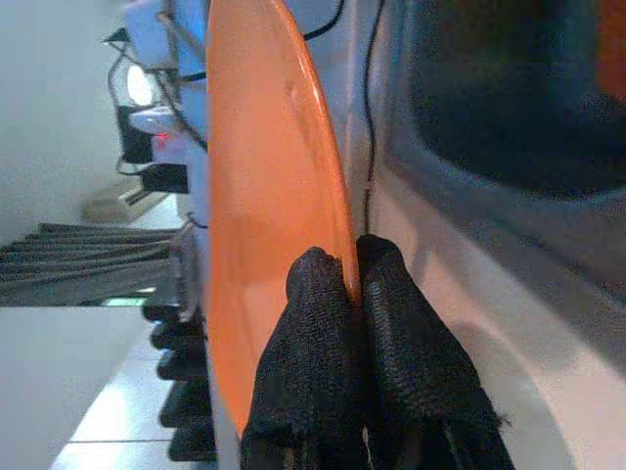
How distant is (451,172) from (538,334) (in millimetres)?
130

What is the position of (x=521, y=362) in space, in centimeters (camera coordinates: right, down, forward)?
(9.0, 5.3, 17.2)

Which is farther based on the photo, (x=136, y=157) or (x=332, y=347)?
(x=136, y=157)

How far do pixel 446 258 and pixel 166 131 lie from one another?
389 mm

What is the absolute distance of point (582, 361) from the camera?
0.14 meters

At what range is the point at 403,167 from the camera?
37.0 centimetres

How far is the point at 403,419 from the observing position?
5.8 centimetres

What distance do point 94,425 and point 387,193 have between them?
874 mm

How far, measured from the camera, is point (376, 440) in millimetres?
63

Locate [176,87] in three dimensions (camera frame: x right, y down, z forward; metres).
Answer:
(-0.164, -0.178, 0.458)

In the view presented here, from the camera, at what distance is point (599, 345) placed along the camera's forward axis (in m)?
0.13

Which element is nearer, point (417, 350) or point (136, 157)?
point (417, 350)

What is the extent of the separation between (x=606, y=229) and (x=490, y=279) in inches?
3.06

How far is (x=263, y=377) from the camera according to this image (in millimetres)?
64

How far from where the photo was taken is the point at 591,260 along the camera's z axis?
0.430ft

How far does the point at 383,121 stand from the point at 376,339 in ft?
1.31

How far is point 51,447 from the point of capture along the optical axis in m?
0.84

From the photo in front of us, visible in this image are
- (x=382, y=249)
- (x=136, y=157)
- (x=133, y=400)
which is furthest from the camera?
(x=133, y=400)

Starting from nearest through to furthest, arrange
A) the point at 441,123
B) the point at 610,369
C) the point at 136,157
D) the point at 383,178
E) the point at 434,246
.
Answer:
the point at 610,369 → the point at 434,246 → the point at 441,123 → the point at 383,178 → the point at 136,157

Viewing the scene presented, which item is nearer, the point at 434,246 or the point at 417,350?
the point at 417,350

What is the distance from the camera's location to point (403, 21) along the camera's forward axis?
0.37 m

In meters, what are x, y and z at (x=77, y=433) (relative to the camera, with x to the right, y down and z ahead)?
(-0.529, 0.426, 0.870)

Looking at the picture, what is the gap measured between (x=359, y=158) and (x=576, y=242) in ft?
1.22
